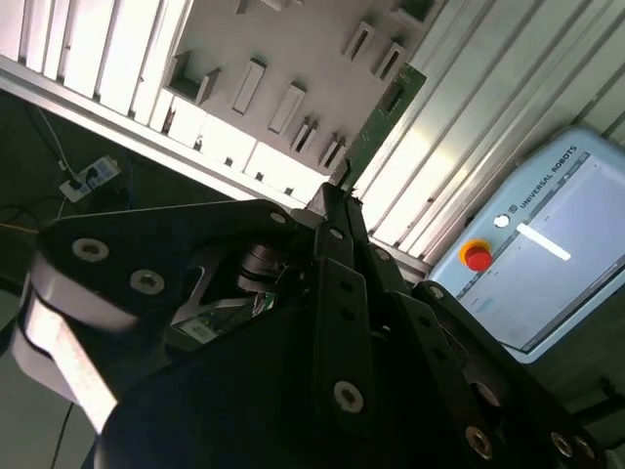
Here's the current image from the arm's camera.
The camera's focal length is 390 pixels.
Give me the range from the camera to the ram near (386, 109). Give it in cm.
15.7 cm.
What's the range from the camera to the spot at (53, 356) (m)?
0.074 m.
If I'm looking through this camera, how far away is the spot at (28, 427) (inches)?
52.6 in.
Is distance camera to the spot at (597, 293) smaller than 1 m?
Yes.
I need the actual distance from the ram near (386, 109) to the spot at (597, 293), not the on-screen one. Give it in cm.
51.2 cm.
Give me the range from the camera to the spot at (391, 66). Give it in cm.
37.5 cm.
